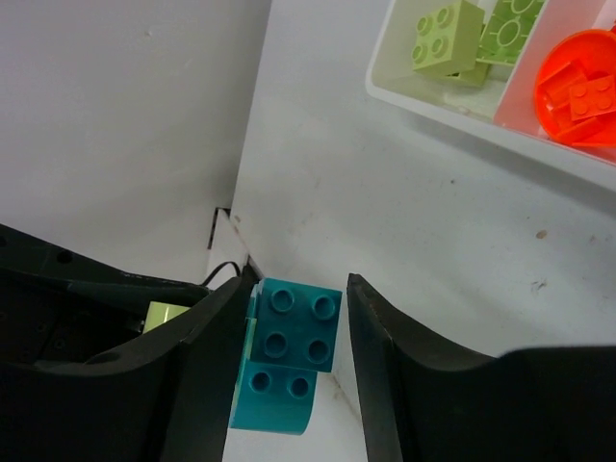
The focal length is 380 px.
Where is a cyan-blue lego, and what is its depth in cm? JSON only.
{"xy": [290, 344], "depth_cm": 14.3}
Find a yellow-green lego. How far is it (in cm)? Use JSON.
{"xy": [446, 48], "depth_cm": 20.3}
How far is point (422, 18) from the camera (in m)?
0.218
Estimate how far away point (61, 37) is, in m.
0.541
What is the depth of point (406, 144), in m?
0.297
